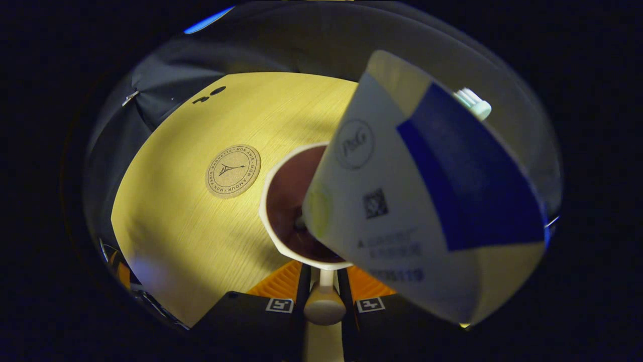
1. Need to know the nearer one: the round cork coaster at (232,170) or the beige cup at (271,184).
beige cup
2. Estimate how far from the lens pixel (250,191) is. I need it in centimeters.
18.7
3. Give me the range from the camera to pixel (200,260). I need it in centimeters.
14.4
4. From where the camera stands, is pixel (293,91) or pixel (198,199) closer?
pixel (198,199)
